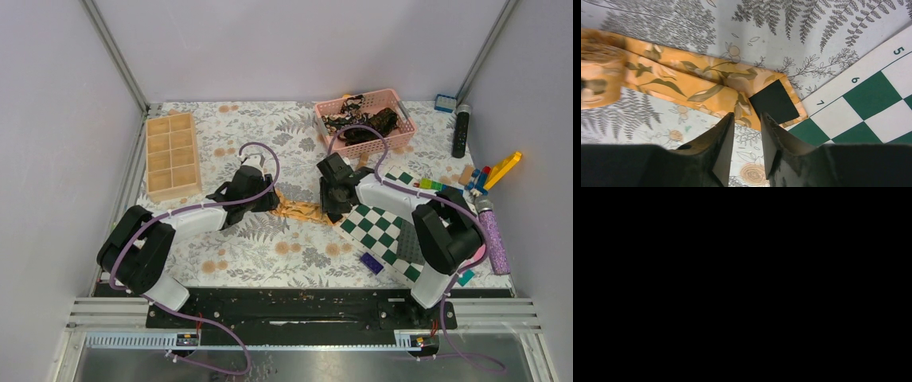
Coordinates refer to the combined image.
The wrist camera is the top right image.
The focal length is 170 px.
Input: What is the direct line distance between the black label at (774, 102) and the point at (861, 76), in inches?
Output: Somewhere around 3.2 in.
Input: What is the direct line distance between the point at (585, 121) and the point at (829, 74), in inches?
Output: Somewhere around 12.4 in.
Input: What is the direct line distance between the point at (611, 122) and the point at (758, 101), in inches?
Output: Somewhere around 8.1 in.
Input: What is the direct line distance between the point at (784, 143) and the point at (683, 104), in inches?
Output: Somewhere around 5.5 in.
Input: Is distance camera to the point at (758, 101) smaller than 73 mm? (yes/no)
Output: No.
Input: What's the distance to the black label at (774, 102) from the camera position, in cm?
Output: Estimated at 17.2 cm.
